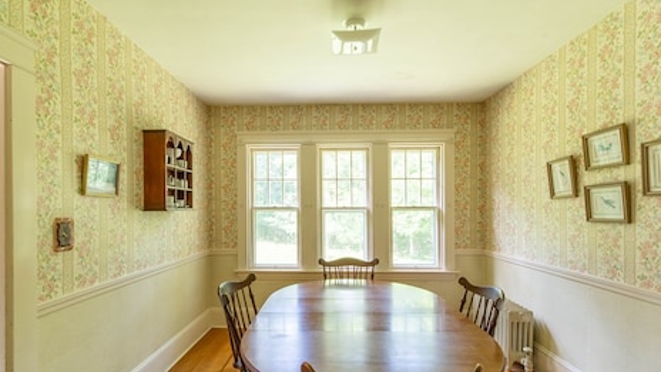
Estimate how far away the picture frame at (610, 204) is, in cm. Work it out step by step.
Opposite edges: (584, 202), (630, 202)
Real size ~ 27.6 cm
Apparent size = 630 - 584 = 46 px
Focal length ~ 370 px
Depth = focal length * real size / apparent size = 370 * 27.6 / 46 = 222.0 cm
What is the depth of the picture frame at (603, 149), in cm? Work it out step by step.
Opposite edges: (582, 146), (629, 146)
Real size ~ 28.3 cm
Apparent size = 629 - 582 = 47 px
Depth = focal length * real size / apparent size = 370 * 28.3 / 47 = 222.8 cm
